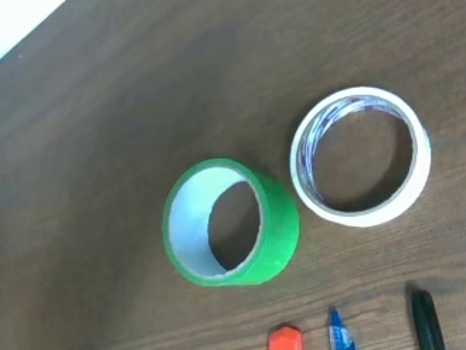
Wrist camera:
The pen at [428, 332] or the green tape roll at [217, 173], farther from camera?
green tape roll

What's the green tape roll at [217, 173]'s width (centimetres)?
9.9

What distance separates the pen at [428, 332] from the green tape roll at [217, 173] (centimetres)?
17.8

